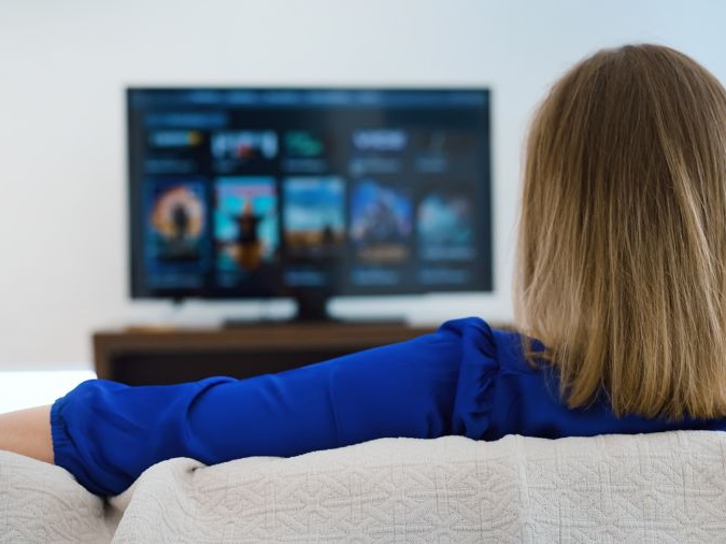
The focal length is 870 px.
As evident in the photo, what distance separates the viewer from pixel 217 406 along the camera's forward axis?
888 millimetres

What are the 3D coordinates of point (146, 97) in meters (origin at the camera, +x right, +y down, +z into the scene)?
(-0.82, -0.66, 3.32)

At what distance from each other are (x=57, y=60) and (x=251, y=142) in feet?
2.82

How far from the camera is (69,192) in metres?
3.49

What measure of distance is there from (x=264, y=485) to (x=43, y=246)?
9.82 feet

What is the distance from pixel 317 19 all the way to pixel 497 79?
0.78 metres

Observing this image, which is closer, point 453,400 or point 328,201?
point 453,400

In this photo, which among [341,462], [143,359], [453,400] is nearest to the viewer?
[341,462]

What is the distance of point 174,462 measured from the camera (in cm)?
81

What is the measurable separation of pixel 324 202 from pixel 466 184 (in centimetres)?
57

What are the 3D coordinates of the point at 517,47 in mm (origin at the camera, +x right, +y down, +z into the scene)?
(645, -933, 3621)

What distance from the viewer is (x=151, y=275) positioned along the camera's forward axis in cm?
337

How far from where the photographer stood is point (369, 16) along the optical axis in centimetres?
356

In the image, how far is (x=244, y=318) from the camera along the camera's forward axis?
348cm

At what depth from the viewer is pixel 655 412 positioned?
2.91 feet

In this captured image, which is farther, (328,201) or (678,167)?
(328,201)

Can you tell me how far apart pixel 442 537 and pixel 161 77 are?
308 centimetres

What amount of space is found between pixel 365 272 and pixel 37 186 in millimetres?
1354

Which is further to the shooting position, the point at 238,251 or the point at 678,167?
the point at 238,251

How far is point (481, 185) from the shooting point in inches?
135

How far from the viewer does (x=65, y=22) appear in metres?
3.47

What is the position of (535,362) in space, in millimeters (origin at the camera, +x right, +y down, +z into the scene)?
(182, 96, 919)

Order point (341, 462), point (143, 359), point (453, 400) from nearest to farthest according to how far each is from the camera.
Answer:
point (341, 462), point (453, 400), point (143, 359)
